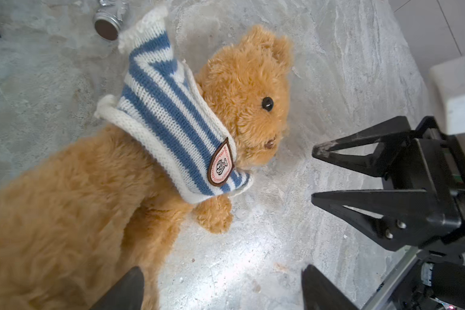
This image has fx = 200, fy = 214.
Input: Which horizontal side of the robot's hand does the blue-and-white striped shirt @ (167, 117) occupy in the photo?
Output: Left
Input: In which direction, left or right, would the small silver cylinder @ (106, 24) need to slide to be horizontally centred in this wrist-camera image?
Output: Right
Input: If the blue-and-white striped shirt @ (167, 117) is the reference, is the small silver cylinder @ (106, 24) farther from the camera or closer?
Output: Farther
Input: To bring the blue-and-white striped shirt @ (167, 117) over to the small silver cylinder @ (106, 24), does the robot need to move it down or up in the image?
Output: Up
